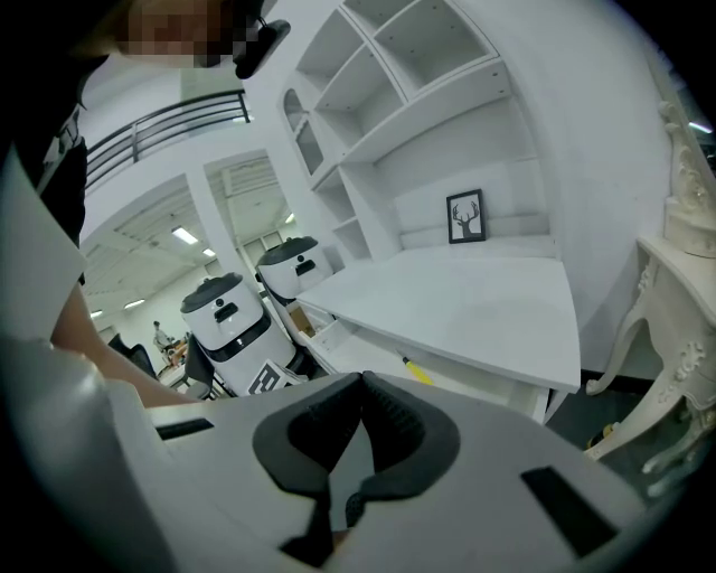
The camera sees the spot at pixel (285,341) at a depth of one hundred thirty-six centimetres.
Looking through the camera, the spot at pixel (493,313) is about twenty-seven centimetres away.
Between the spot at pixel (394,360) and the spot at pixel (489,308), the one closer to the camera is the spot at pixel (489,308).
